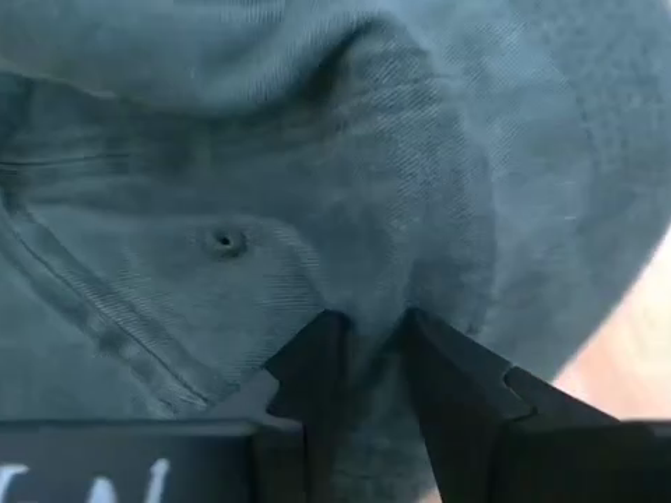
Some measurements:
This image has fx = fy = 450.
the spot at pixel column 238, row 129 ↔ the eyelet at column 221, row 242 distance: 2.7 cm.
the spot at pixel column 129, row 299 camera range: 11.1 cm.
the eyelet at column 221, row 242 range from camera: 11.0 cm.
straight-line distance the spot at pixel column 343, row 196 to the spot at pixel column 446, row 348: 4.0 cm.
